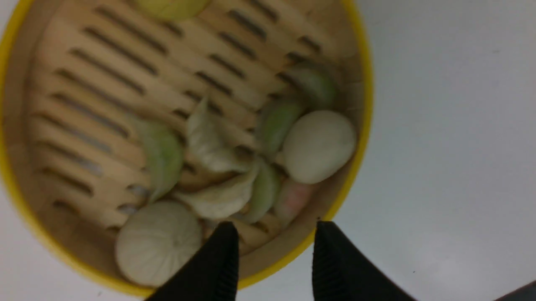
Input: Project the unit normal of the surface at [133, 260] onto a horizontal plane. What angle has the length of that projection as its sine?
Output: 22 deg
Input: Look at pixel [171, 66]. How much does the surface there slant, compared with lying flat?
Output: 3 deg
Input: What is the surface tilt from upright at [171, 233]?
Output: 74 deg
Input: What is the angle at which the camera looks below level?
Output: 75 deg
